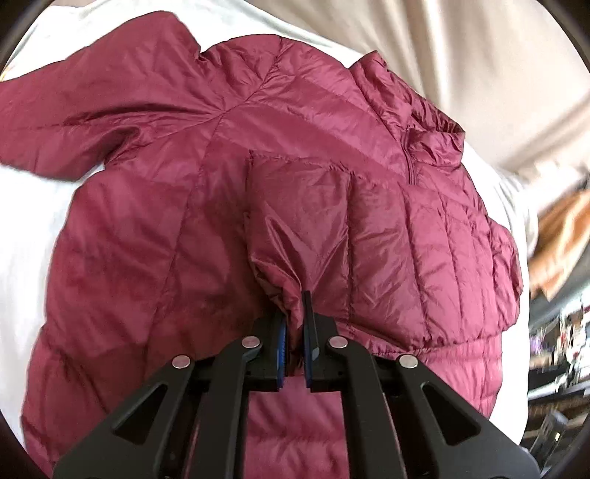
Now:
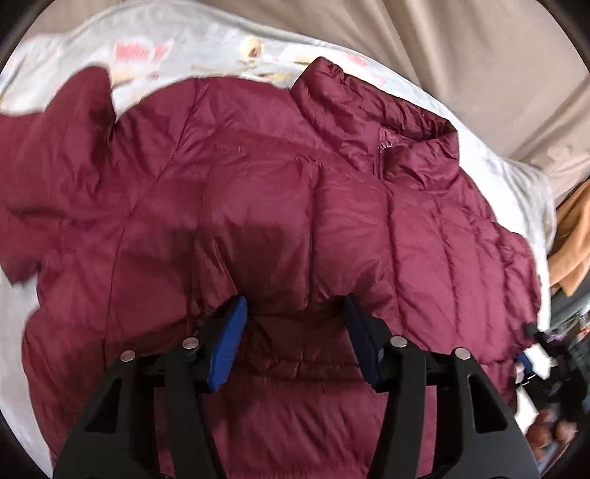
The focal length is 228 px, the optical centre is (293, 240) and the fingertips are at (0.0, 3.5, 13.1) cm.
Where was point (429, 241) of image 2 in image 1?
[438, 239]
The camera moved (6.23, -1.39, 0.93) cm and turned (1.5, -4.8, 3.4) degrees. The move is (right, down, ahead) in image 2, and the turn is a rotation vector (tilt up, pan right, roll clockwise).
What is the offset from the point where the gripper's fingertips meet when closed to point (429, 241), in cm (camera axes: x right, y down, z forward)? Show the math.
In image 1: (438, 239)
Lens distortion: too large to triangulate
Estimated depth ≈ 16.1 cm
Right of the camera ≈ 10.9 cm
Down from the camera ≈ 0.1 cm
Offset = (right, down, depth) − fingertips = (10.9, 0.1, 16.1) − (0.0, 3.5, 13.1) = (10.9, -3.4, 3.0) cm
Between the fingers? no
